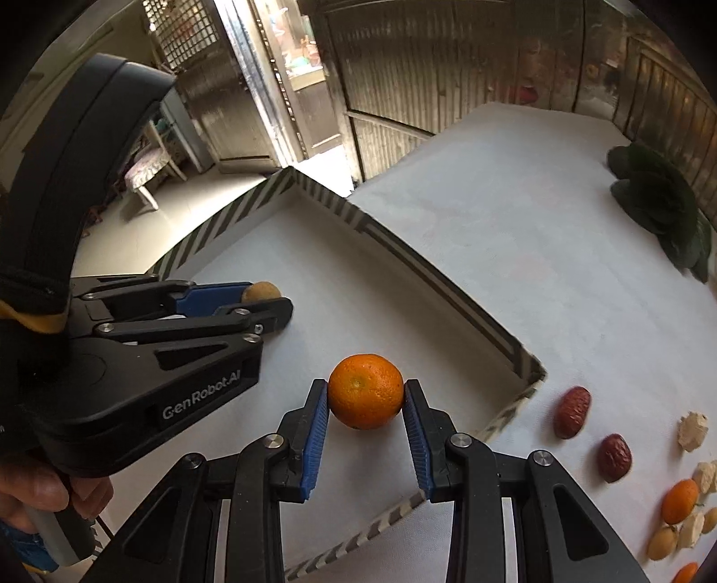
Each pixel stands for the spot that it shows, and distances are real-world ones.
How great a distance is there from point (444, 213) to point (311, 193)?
10.1cm

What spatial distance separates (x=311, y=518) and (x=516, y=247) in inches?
8.17

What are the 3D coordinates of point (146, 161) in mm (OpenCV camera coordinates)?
(-1947, -1426, 1636)

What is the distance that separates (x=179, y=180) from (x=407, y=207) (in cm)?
302.9

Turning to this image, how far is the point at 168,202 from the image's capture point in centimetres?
195.4

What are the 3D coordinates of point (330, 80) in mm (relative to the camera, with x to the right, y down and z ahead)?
(-107, -841, 706)

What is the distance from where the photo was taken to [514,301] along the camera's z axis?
0.148 meters

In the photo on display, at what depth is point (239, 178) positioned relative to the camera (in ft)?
5.852

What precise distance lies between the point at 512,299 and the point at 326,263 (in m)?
0.122

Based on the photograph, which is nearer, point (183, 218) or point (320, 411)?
point (320, 411)

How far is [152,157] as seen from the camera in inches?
65.47

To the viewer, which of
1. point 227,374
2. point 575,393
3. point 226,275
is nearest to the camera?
point 227,374

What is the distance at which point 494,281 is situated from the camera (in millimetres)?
157

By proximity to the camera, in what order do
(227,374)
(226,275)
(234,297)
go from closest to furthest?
(227,374) < (234,297) < (226,275)

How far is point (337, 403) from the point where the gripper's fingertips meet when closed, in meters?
0.022

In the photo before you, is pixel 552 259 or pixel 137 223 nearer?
pixel 552 259

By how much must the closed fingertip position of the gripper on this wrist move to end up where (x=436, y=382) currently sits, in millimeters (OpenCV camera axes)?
(37, -4, 5)

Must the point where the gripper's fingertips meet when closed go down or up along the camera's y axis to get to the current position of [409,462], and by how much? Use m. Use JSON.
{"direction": "down", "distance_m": 0.033}

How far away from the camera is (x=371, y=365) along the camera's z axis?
0.369ft

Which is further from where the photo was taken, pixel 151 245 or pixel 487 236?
pixel 151 245

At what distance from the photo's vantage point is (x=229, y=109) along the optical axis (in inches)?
50.60

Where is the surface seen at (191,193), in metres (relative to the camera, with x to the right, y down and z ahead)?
(-1.472, -1.090, 1.897)

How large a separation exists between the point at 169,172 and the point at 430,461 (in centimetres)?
328.8

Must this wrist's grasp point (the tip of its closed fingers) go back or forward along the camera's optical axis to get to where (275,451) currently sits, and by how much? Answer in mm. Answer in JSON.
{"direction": "back", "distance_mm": 59}

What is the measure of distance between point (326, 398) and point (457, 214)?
0.523 ft

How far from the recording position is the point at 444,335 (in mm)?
142

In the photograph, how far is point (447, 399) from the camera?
0.129 meters
